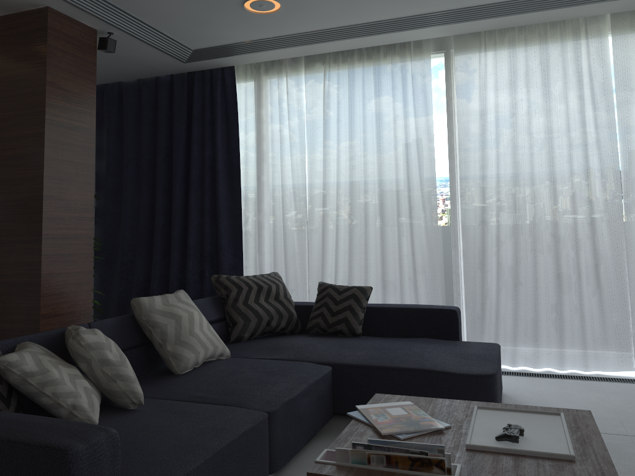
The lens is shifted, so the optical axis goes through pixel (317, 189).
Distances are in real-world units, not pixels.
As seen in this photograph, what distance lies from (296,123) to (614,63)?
8.23ft

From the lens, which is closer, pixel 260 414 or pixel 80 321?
pixel 260 414

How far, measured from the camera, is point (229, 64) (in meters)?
4.92

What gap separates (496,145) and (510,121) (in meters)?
0.21

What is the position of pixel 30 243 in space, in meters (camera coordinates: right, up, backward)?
(-1.85, -0.35, -3.53)

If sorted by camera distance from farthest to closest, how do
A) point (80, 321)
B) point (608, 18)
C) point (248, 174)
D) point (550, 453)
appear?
point (248, 174) → point (608, 18) → point (80, 321) → point (550, 453)

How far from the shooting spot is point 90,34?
13.1 feet

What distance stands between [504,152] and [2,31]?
3.71 m

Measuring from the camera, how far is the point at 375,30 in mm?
4162

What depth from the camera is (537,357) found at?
13.0ft

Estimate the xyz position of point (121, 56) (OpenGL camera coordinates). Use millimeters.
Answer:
(-1663, 1126, -4655)

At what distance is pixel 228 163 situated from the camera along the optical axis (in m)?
4.97

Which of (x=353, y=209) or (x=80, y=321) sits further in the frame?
(x=353, y=209)

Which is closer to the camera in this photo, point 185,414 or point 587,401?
point 185,414

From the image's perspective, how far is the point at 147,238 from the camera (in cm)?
518

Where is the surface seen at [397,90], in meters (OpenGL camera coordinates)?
(0.67, 0.82, -4.55)

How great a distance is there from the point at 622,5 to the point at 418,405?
3.21m

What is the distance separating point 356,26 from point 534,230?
200cm

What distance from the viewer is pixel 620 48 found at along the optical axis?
395 cm

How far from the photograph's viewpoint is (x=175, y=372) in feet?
8.82

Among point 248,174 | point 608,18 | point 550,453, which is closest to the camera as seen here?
point 550,453

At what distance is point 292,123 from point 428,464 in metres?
3.63

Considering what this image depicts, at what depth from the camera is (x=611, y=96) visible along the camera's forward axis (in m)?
3.94
